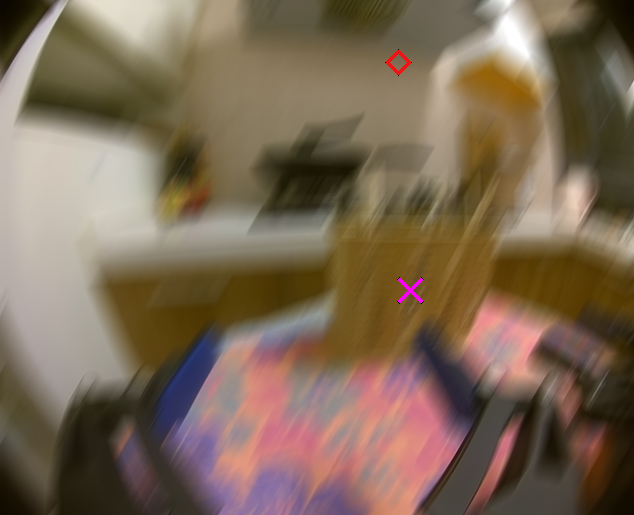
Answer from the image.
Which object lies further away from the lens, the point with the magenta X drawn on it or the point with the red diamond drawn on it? The point with the red diamond drawn on it
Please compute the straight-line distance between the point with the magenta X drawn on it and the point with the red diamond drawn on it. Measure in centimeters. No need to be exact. 115 cm
